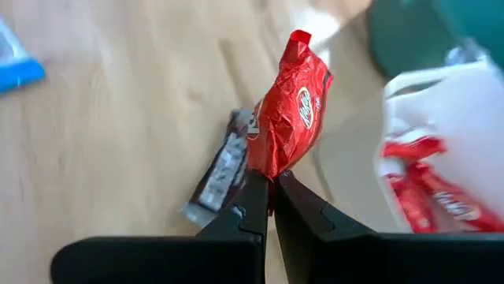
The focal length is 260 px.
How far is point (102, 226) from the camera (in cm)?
13.9
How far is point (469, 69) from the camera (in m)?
0.19
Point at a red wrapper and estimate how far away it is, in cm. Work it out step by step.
Location: (465, 208)
Endpoints: (446, 211), (462, 189)
Span in pixels = √((462 - 446)² + (211 - 189)²) = 27 px
Real span ≈ 2.3 cm
Distance from the camera = focal length · real span / span in pixels = 260 · 2.3 / 27 = 22.1 cm
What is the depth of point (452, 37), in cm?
20.2
